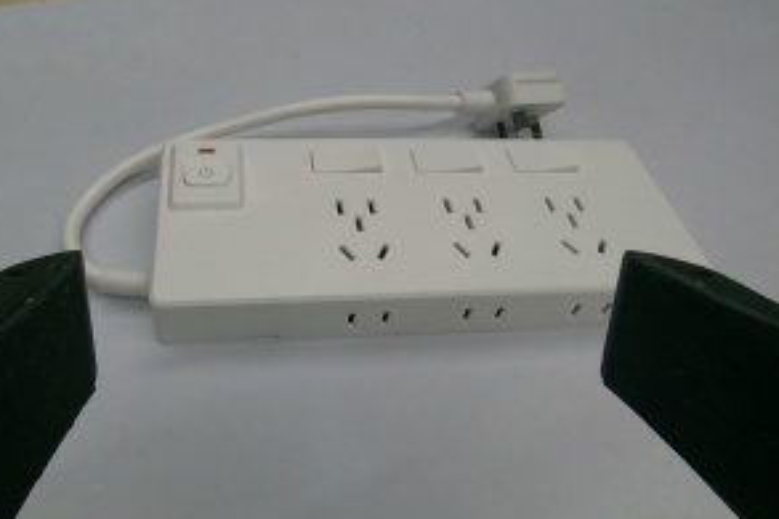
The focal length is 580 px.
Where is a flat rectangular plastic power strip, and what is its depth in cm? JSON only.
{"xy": [413, 238], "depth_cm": 22.0}
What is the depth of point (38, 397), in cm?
8.0
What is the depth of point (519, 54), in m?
0.352
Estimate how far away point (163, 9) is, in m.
0.358
